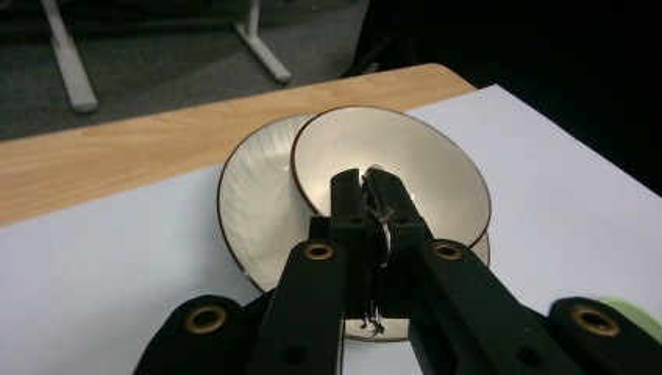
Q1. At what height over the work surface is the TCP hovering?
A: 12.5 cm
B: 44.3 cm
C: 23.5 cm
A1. A

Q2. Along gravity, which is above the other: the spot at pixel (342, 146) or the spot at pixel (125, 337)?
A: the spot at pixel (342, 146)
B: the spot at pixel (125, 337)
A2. A

